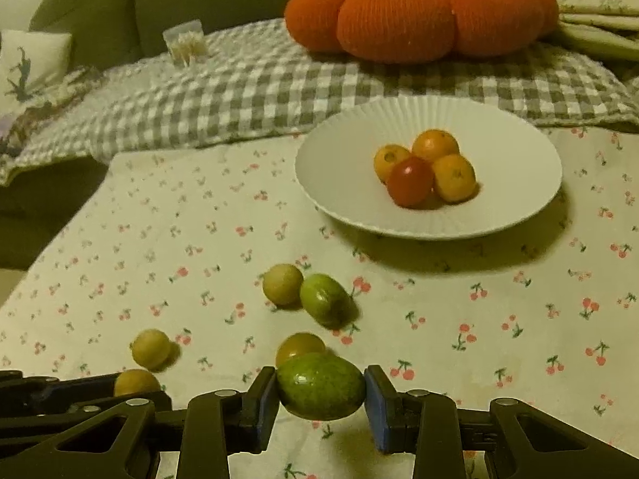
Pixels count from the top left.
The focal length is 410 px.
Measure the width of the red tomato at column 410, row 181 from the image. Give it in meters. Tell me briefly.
0.034 meters or so.
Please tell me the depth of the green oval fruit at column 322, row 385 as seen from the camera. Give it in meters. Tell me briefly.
Roughly 0.126 meters from the viewpoint.
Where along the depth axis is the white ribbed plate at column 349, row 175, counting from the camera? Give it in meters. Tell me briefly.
I'd say 0.322 meters.
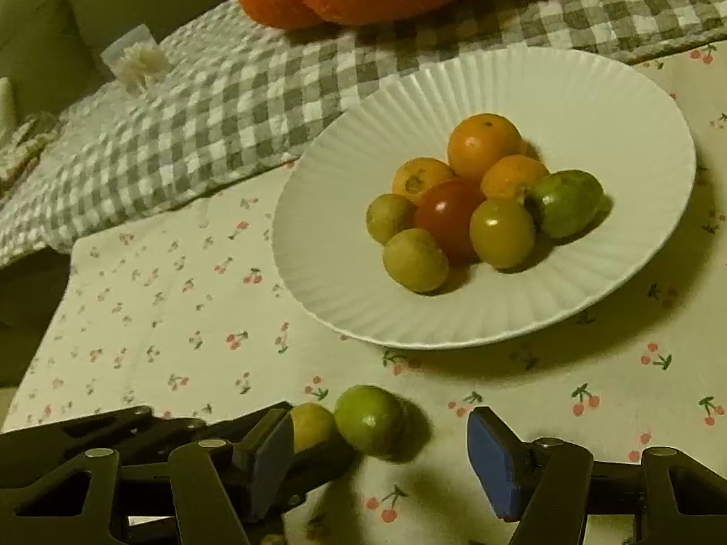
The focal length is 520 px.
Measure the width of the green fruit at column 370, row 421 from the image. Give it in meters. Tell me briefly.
0.028 meters or so.
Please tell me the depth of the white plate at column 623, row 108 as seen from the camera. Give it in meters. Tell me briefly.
Roughly 0.229 meters from the viewpoint.
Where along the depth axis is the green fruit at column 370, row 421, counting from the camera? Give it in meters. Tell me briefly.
I'd say 0.194 meters.
